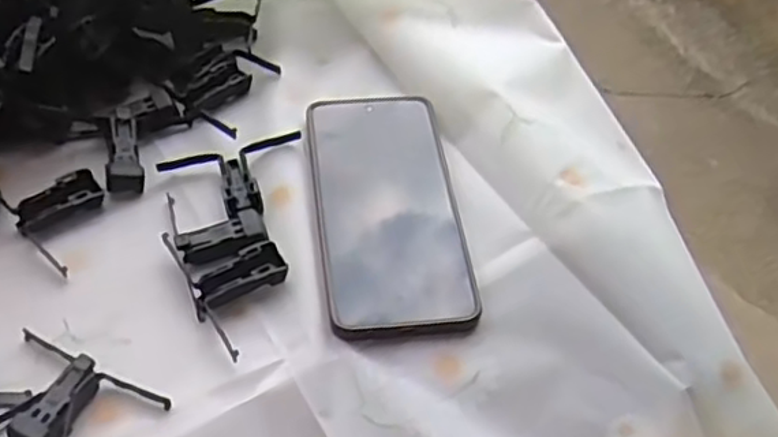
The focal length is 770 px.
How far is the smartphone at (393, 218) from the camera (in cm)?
43.5
